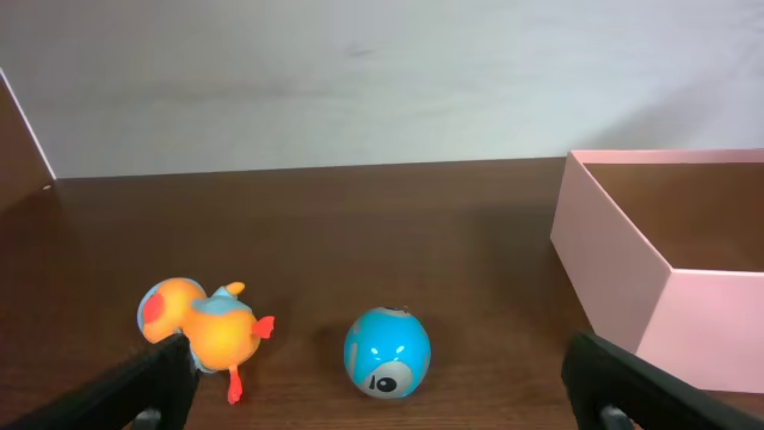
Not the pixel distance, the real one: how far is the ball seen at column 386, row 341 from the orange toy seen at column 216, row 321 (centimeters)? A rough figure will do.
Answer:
roughly 12 centimeters
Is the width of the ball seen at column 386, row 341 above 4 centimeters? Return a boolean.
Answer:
True
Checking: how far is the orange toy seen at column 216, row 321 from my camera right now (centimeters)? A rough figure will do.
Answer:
About 27 centimeters from the camera.
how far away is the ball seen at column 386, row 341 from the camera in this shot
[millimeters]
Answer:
Roughly 244 millimeters.
